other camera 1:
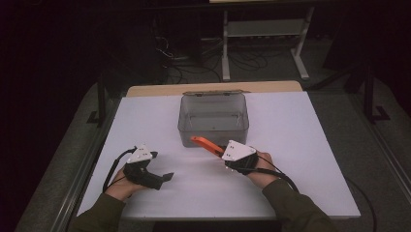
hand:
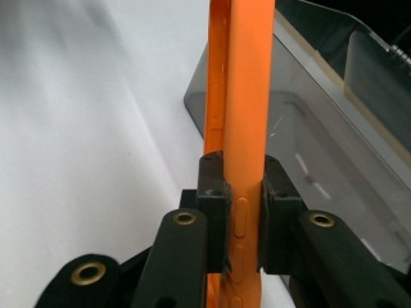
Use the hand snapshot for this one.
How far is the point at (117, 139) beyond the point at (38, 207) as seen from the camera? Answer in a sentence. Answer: The depth offset of the point at (117, 139) relative to the point at (38, 207) is 4.6 cm.
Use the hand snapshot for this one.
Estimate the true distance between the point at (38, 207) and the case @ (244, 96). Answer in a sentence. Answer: In the real scene, the point at (38, 207) and the case @ (244, 96) are separated by 12.7 cm, point to point.
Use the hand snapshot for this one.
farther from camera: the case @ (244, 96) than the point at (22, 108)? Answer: no
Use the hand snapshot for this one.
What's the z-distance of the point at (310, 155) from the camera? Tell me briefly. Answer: The depth of the point at (310, 155) is 24.9 cm.
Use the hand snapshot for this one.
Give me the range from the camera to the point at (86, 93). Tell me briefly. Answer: The scene depth at the point at (86, 93) is 20.6 cm.
